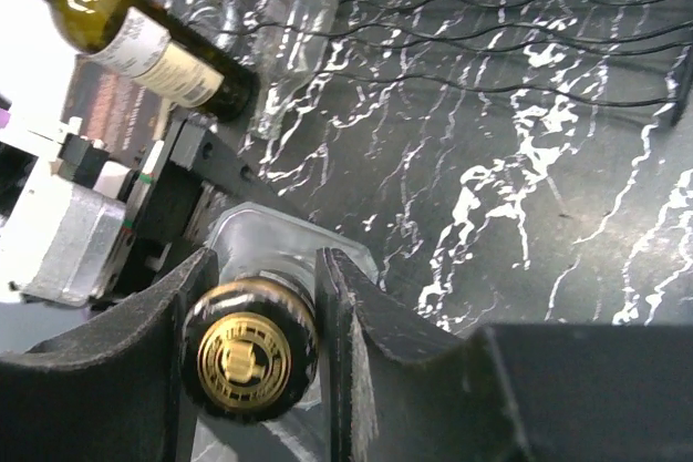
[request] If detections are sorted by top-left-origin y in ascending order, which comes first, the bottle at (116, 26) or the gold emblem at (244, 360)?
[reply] the bottle
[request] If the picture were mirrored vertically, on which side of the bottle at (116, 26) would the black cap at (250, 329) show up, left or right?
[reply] right
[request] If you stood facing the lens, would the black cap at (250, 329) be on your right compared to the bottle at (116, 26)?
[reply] no
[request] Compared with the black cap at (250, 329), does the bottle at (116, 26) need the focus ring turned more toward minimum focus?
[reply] no
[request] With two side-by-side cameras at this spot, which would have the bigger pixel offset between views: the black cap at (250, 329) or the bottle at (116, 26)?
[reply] the black cap
